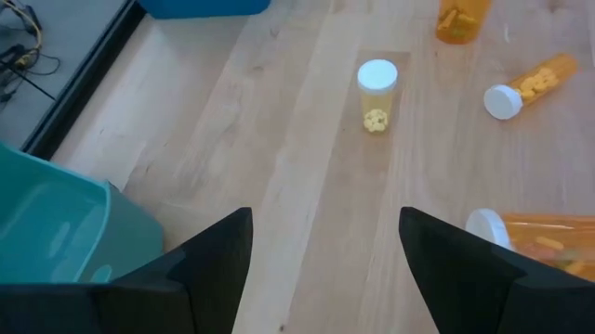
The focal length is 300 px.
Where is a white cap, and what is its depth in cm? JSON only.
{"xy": [376, 73], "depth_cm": 20.3}
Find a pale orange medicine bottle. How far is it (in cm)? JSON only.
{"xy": [509, 96], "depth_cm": 21.5}
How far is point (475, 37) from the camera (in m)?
0.270
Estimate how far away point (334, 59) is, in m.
0.297
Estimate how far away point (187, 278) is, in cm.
6.0
